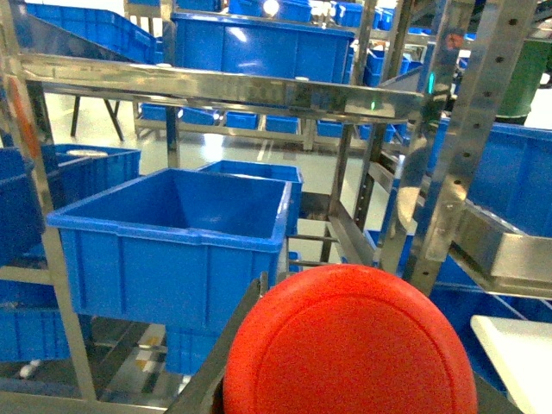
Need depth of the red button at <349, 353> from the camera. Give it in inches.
2.4 in

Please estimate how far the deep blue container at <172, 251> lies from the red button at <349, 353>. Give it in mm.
473 mm

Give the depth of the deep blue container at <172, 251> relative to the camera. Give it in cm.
50.2 cm

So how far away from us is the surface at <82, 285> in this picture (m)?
0.536 m

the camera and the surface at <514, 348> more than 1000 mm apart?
no

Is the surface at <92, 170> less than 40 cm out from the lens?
no

